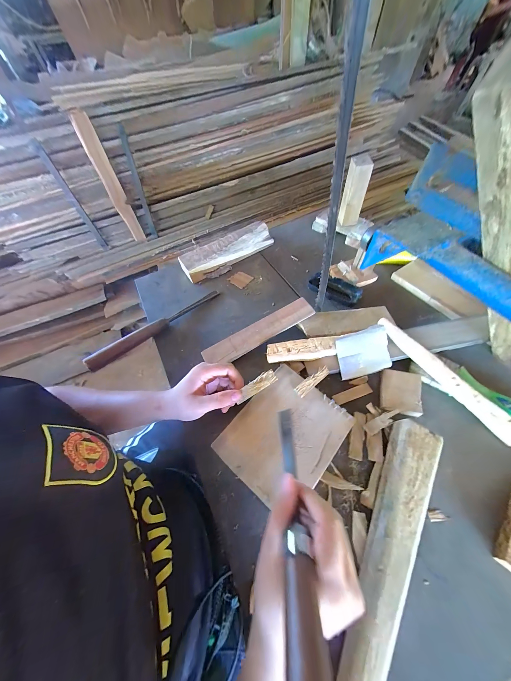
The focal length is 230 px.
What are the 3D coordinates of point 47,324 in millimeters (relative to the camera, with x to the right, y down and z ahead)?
(-1085, -83, 1172)

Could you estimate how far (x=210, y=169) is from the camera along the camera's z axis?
117.7 cm

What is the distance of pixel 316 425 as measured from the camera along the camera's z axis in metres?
0.342

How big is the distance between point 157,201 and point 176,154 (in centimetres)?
23.7

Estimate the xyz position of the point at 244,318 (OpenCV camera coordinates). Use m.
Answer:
(-0.024, -0.047, 0.485)

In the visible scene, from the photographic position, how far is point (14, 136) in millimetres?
960

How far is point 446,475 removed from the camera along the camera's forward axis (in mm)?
316

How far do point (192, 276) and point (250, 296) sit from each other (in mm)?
150

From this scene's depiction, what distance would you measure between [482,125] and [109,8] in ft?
8.314

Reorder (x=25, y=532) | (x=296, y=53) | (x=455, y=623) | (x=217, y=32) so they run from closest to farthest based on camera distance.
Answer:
(x=25, y=532) → (x=455, y=623) → (x=296, y=53) → (x=217, y=32)

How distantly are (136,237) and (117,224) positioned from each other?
99 millimetres

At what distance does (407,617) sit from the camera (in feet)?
0.816

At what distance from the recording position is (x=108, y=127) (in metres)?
1.021

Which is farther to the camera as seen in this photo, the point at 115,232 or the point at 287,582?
the point at 115,232

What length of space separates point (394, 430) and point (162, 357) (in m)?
0.412

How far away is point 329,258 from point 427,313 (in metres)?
0.270

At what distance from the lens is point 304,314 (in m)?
0.436

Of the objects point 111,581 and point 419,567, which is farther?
point 419,567

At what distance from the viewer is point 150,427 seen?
21.60 inches

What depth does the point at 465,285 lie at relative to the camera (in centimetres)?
20.8

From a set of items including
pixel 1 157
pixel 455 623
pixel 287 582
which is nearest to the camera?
pixel 287 582

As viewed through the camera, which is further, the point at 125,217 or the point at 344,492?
the point at 125,217

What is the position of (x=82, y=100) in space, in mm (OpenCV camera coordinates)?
(-846, -1175, 1100)
